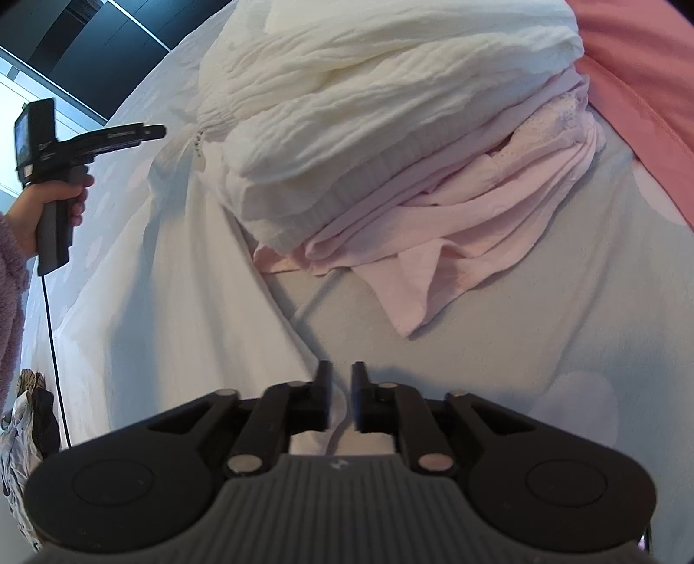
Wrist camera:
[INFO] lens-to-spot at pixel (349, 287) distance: 208mm
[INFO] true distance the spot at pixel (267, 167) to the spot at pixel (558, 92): 176mm
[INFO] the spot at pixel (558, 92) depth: 136mm
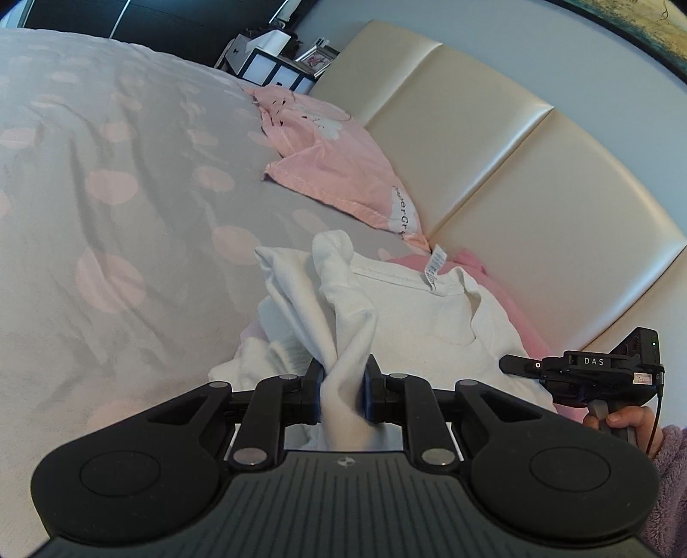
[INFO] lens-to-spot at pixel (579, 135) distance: 545mm
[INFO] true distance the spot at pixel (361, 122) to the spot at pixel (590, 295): 893mm
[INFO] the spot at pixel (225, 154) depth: 501mm
